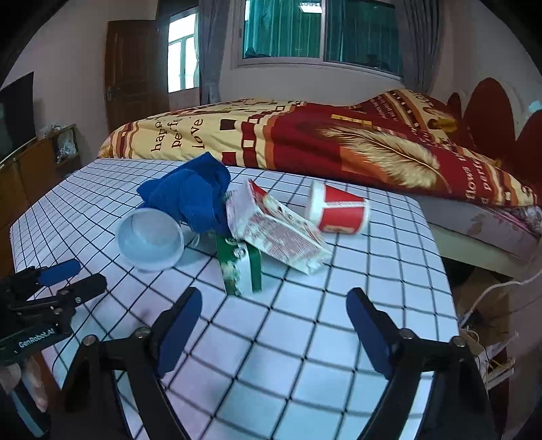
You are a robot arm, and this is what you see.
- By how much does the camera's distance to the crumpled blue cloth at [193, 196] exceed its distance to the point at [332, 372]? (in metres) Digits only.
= 0.049
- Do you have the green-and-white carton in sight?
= Yes
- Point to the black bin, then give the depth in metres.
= No black bin in view
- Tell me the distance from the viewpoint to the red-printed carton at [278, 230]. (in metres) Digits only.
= 0.176
